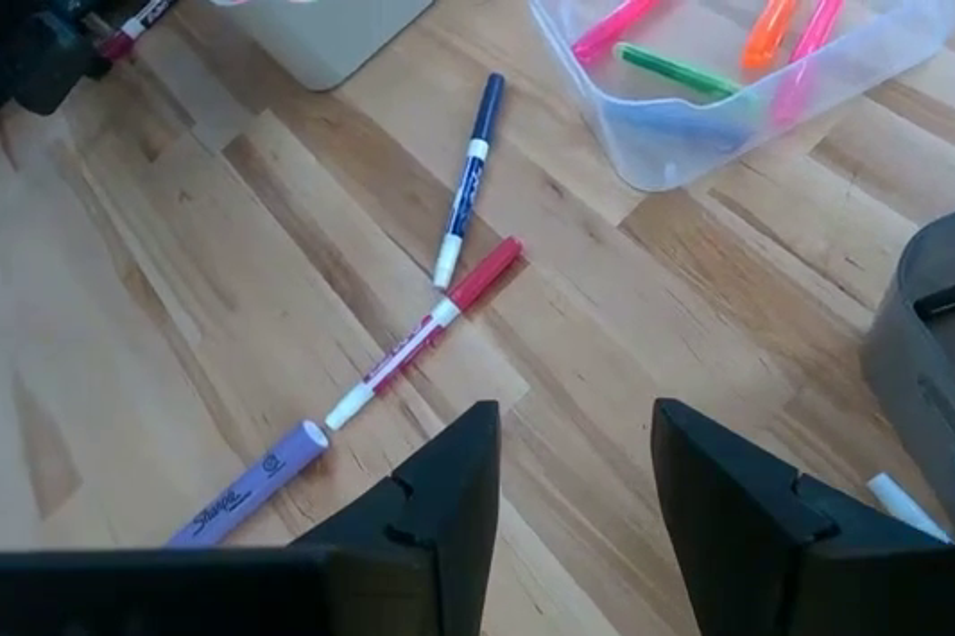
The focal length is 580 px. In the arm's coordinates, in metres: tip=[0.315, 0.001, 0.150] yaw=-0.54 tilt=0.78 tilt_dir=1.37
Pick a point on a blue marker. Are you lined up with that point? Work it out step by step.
Blue marker: pixel (493, 90)
Spot straight below the gripper: (664, 491)
Error right in the image: about -0.080 m
Error up in the image: about 0.226 m
Image right, in the arm's axes = (cos(yaw), sin(yaw)) = (cos(-0.54), sin(-0.54)) = (0.858, -0.514)
Image up, in the arm's axes = (-sin(yaw), cos(yaw)) = (0.514, 0.858)
Move = error right * image right + error up * image up = -0.080 * (0.858, -0.514) + 0.226 * (0.514, 0.858) = (0.048, 0.235) m
Target = tip + move = (0.315, 0.001) + (0.048, 0.235) = (0.363, 0.236) m
Length of the move = sqrt(0.048^2 + 0.235^2) = 0.240 m
Lined up (within 0.02 m)? 0.240 >= 0.02, so no
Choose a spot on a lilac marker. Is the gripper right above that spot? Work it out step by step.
Lilac marker: pixel (303, 445)
Spot straight below the gripper: (664, 491)
Error right in the image: about -0.171 m
Error up in the image: about 0.022 m
Image right, in the arm's axes = (cos(yaw), sin(yaw)) = (cos(-0.54), sin(-0.54)) = (0.858, -0.514)
Image up, in the arm's axes = (-sin(yaw), cos(yaw)) = (0.514, 0.858)
Move = error right * image right + error up * image up = -0.171 * (0.858, -0.514) + 0.022 * (0.514, 0.858) = (-0.135, 0.107) m
Target = tip + move = (0.315, 0.001) + (-0.135, 0.107) = (0.180, 0.108) m
Length of the move = sqrt((-0.135)^2 + 0.107^2) = 0.172 m
Lined up (within 0.02 m)? 0.172 >= 0.02, so no
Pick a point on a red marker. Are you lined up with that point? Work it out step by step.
Red marker: pixel (466, 292)
Spot straight below the gripper: (664, 491)
Error right in the image: about -0.092 m
Error up in the image: about 0.099 m
Image right, in the arm's axes = (cos(yaw), sin(yaw)) = (cos(-0.54), sin(-0.54)) = (0.858, -0.514)
Image up, in the arm's axes = (-sin(yaw), cos(yaw)) = (0.514, 0.858)
Move = error right * image right + error up * image up = -0.092 * (0.858, -0.514) + 0.099 * (0.514, 0.858) = (-0.028, 0.132) m
Target = tip + move = (0.315, 0.001) + (-0.028, 0.132) = (0.287, 0.133) m
Length of the move = sqrt((-0.028)^2 + 0.132^2) = 0.135 m
Lined up (within 0.02 m)? 0.135 >= 0.02, so no
